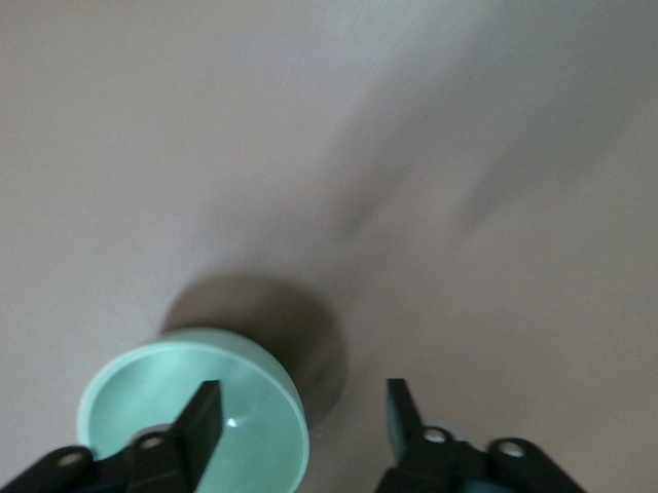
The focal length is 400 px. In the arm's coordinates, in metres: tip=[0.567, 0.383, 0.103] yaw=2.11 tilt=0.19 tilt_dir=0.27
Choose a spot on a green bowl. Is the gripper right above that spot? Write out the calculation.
Green bowl: at (140, 392)
Where the gripper would land: (321, 295)
Error right in the picture ≈ -0.119 m
Error up in the picture ≈ -0.062 m
Picture right, in the arm's axes = (cos(yaw), sin(yaw)) = (cos(2.11), sin(2.11)) = (-0.513, 0.858)
Picture up, in the arm's axes = (-sin(yaw), cos(yaw)) = (-0.858, -0.513)
Move = error right × picture right + error up × picture up = -0.119 × (-0.513, 0.858) + (-0.062) × (-0.858, -0.513) = (0.114, -0.070) m
Target = tip + move = (0.567, 0.383) + (0.114, -0.070) = (0.681, 0.313) m
Distance to move = √(0.114² + (-0.070)²) = 0.134 m
Lined up (within 0.02 m)? 0.134 ≥ 0.02, so no
